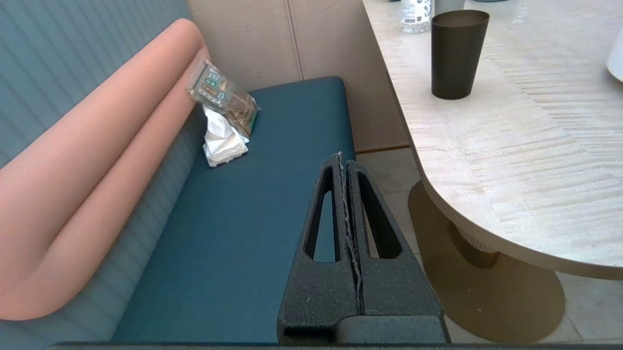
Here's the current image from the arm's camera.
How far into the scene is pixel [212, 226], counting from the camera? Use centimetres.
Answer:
77.3cm
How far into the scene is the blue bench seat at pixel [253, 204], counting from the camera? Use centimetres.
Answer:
80.6cm
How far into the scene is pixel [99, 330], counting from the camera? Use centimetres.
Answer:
56.9cm
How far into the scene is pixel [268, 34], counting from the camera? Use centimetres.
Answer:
126.6cm
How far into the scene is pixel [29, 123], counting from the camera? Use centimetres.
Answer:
49.3cm
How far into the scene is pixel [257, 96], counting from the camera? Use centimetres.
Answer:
129.4cm
